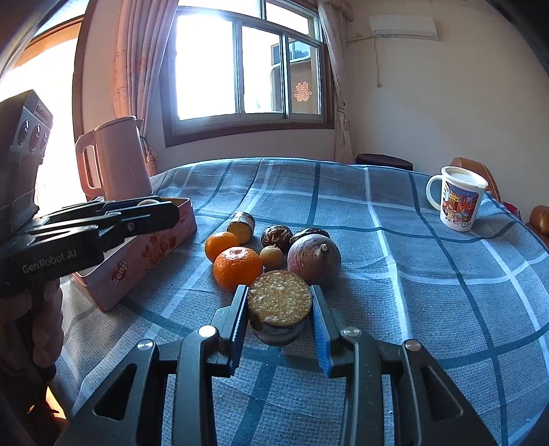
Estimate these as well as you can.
Estimate depth: pixel (433, 278). Answer: 18.7 centimetres, roughly.
Estimate how far from the lens pixel (145, 128) is. Answer: Around 82.5 centimetres.
Which one's nearer, pixel (307, 123) or pixel (155, 143)? Answer: Pixel (155, 143) is nearer the lens.
Determine whether pixel (381, 360) is positioned at a distance of less than 20 centimetres from the camera. Return a boolean. Answer: true
What's the camera depth reading for pixel (416, 85)? Answer: 142.5 centimetres, roughly.
How far away does pixel (158, 152) sit from the point where this was shot? Answer: I'd say 100.9 centimetres.
Calculate the distance from pixel (381, 360) to pixel (155, 143). Answer: Roughly 130.7 centimetres.
